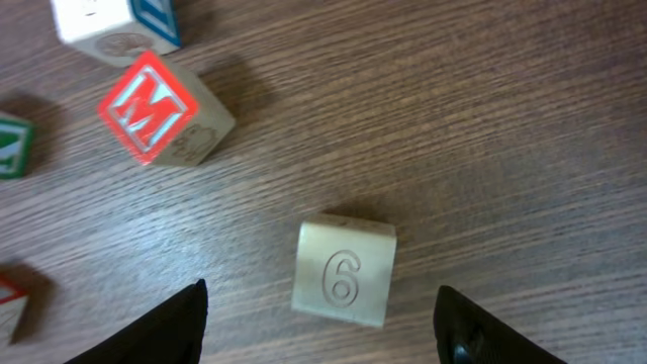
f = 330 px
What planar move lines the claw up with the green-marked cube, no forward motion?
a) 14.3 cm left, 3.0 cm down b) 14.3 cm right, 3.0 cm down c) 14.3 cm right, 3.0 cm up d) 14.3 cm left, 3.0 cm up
d)
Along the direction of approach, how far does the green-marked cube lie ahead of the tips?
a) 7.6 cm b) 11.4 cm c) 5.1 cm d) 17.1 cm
a)
